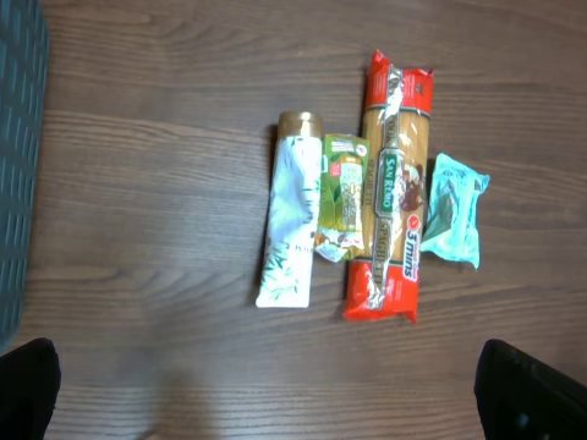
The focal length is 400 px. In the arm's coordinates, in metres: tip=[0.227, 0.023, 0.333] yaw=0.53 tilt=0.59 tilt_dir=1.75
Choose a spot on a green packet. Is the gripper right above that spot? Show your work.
Green packet: at (339, 243)
Spot straight below the gripper: (187, 280)
Error right in the image ≈ 0.158 m
Error up in the image ≈ 0.042 m
Image right, in the arm's axes = (cos(yaw), sin(yaw)) = (cos(0.53), sin(0.53)) = (0.863, 0.506)
Image up, in the arm's axes = (-sin(yaw), cos(yaw)) = (-0.506, 0.863)
Move = error right × image right + error up × image up = 0.158 × (0.863, 0.506) + 0.042 × (-0.506, 0.863) = (0.115, 0.116) m
New position = tip + move = (0.227, 0.023) + (0.115, 0.116) = (0.342, 0.139) m
Length of the move = √(0.115² + 0.116²) = 0.163 m
Lined up (within 0.02 m)? 0.163 ≥ 0.02, so no
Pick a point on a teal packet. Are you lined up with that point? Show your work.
Teal packet: at (450, 238)
Spot straight below the gripper: (187, 280)
Error right in the image ≈ 0.301 m
Error up in the image ≈ 0.051 m
Image right, in the arm's axes = (cos(yaw), sin(yaw)) = (cos(0.53), sin(0.53)) = (0.863, 0.506)
Image up, in the arm's axes = (-sin(yaw), cos(yaw)) = (-0.506, 0.863)
Move = error right × image right + error up × image up = 0.301 × (0.863, 0.506) + 0.051 × (-0.506, 0.863) = (0.234, 0.196) m
New position = tip + move = (0.227, 0.023) + (0.234, 0.196) = (0.461, 0.219) m
Length of the move = √(0.234² + 0.196²) = 0.305 m
Lined up (within 0.02 m)? 0.305 ≥ 0.02, so no
